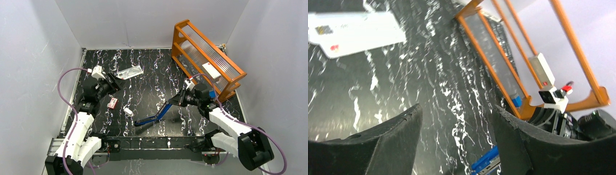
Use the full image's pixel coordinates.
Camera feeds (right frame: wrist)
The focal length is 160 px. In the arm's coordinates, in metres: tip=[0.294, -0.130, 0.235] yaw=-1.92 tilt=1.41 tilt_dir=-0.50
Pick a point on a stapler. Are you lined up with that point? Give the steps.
Stapler: at (486, 165)
Where the gripper would land if lowered straight down: (377, 137)
Error right in the picture ≈ 0.250 m
Error up in the picture ≈ -0.044 m
Picture right, in the arm's axes = (cos(yaw), sin(yaw)) = (cos(-1.92), sin(-1.92)) = (-0.342, -0.940)
Picture up, in the arm's axes = (-sin(yaw), cos(yaw)) = (0.940, -0.342)
Move = error right × picture right + error up × picture up = 0.250 × (-0.342, -0.940) + (-0.044) × (0.940, -0.342) = (-0.127, -0.220) m
Goal = tip + move = (0.294, -0.130) + (-0.127, -0.220) = (0.167, -0.350) m
Distance to move = √((-0.127)² + (-0.220)²) = 0.254 m
Lined up (within 0.02 m)? 0.254 ≥ 0.02, so no
